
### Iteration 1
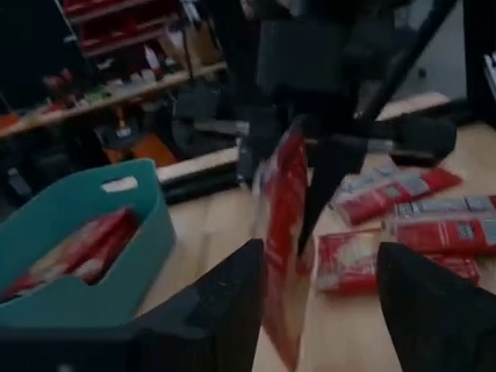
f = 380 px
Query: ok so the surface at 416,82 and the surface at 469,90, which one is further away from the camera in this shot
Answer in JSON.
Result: {"value": "surface at 416,82"}

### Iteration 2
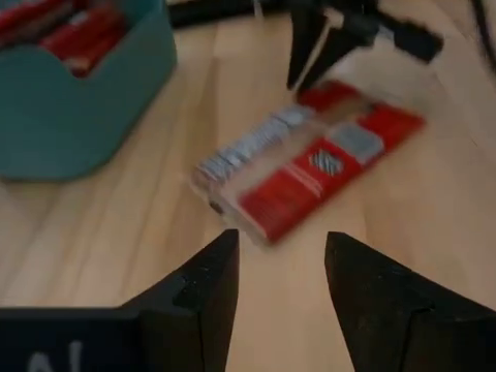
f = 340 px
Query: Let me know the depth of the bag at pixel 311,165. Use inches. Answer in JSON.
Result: {"value_in": 9.9}

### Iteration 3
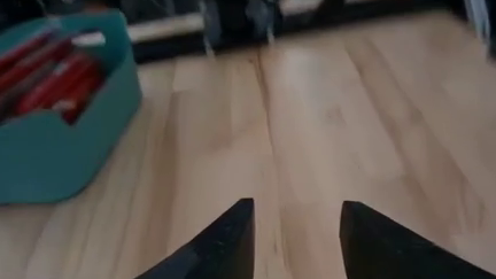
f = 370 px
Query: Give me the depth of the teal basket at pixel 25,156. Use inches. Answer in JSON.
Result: {"value_in": 14.8}
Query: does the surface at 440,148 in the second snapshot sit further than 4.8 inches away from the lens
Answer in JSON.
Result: {"value": true}
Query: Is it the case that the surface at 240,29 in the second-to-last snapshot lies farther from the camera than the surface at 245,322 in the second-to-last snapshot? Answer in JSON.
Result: {"value": true}
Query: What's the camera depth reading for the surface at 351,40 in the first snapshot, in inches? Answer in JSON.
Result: {"value_in": 7.2}
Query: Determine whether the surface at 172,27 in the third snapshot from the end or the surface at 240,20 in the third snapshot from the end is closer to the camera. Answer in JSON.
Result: {"value": "surface at 240,20 in the third snapshot from the end"}
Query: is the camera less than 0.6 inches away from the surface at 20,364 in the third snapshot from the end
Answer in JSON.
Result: {"value": false}
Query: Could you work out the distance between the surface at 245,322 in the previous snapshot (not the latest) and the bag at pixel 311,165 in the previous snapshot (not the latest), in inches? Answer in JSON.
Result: {"value_in": 4.8}
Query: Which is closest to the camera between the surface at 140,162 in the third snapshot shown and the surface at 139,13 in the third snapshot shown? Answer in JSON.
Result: {"value": "surface at 140,162 in the third snapshot shown"}
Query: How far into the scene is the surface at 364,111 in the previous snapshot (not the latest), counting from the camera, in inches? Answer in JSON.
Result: {"value_in": 11.2}
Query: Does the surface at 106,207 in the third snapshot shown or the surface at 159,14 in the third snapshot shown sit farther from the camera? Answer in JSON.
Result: {"value": "surface at 159,14 in the third snapshot shown"}
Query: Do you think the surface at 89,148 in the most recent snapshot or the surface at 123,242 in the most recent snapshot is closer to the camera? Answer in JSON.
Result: {"value": "surface at 123,242 in the most recent snapshot"}
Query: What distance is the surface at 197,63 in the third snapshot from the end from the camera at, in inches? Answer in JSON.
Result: {"value_in": 111.3}
